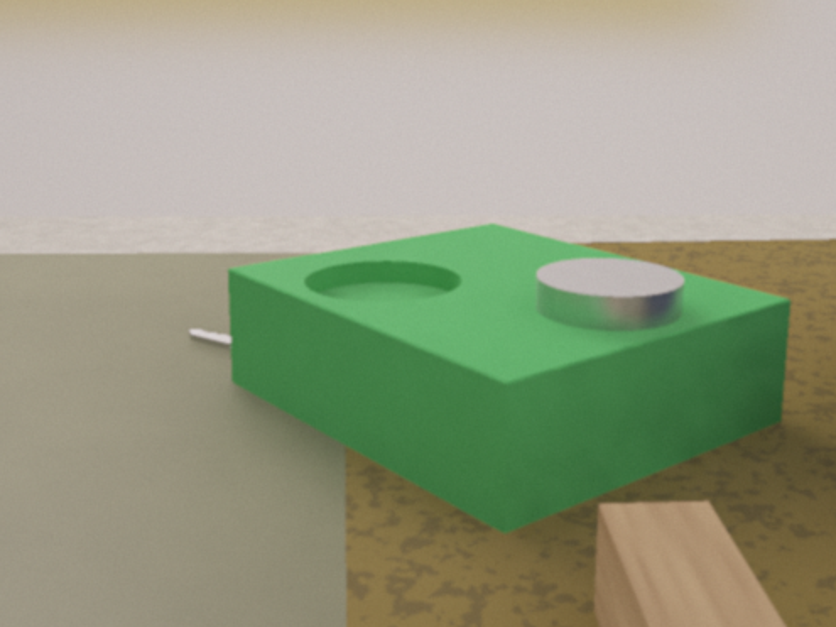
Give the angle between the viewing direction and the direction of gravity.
73°

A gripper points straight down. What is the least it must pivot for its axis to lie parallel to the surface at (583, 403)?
0°

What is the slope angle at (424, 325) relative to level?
0°

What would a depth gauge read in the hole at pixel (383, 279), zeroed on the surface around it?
0.7 centimetres

